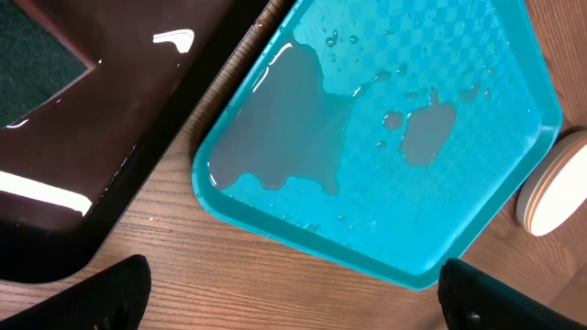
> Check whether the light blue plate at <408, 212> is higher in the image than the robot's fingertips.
Yes.
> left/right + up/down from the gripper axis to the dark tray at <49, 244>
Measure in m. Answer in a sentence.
It's 0.156 metres left and 0.056 metres down.
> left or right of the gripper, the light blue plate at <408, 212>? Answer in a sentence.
For the light blue plate at <408, 212>, it's right.
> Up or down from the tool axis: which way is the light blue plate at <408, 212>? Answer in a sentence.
Shift down.
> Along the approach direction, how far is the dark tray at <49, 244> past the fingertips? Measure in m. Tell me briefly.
0.077 metres or so.
